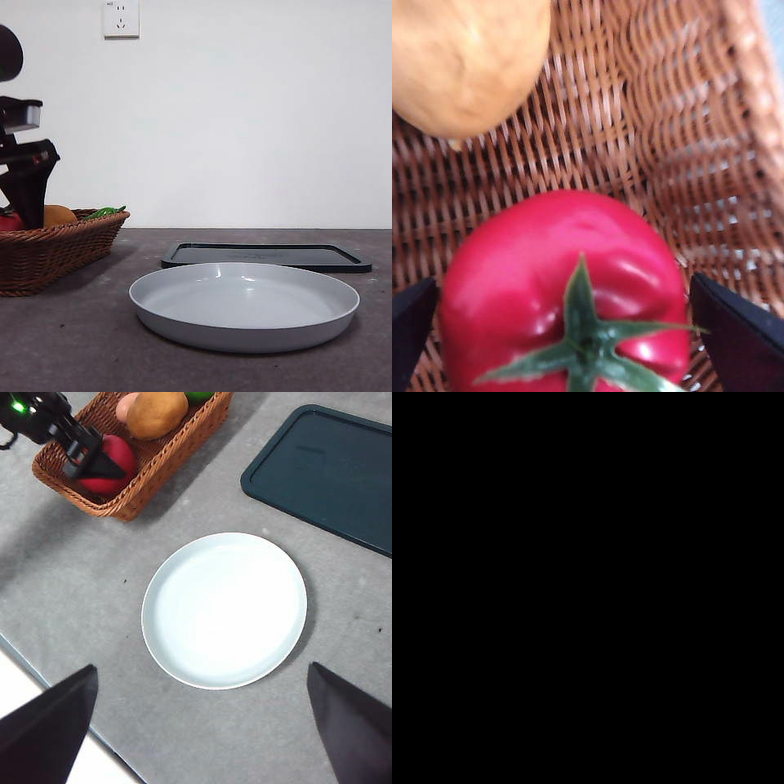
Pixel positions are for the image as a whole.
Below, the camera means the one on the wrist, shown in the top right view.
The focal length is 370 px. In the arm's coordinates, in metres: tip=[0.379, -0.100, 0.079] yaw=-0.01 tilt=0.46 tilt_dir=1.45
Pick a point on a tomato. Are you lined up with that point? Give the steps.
Tomato: at (559, 295)
Where the gripper would land: (568, 285)
Gap right in the picture ≈ -0.004 m
Gap up in the picture ≈ 0.001 m
Picture right, in the arm's axes = (cos(yaw), sin(yaw)) = (cos(-0.01), sin(-0.01)) = (1.000, -0.010)
Picture up, in the arm's axes = (-sin(yaw), cos(yaw)) = (0.010, 1.000)
Move = gap right * picture right + gap up * picture up = -0.004 * (1.000, -0.010) + 0.001 * (0.010, 1.000) = (-0.004, 0.001) m
New position = tip + move = (0.379, -0.100) + (-0.004, 0.001) = (0.375, -0.099) m
Distance to move = sqrt((-0.004)^2 + 0.001^2) = 0.004 m
Lined up (within 0.02 m)? 0.004 < 0.02, so yes
